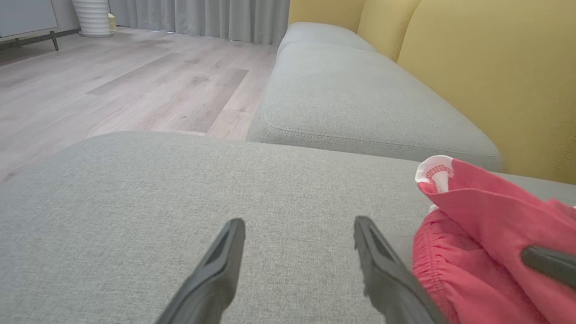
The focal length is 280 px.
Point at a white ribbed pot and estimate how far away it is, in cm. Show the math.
Pixel: (89, 1)
Endpoints: (77, 15), (108, 12)
Size in pixels = √((108 − 77)² + (15 − 12)²) = 31 px
Real size ≈ 27.8 cm
Depth = focal length × real size / size in pixels = 280 × 27.8 / 31 = 251.1 cm
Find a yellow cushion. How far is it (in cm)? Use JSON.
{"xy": [538, 55], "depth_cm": 58.4}
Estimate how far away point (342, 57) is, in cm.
103.9
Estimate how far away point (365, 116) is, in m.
0.59
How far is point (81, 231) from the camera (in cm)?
22.5
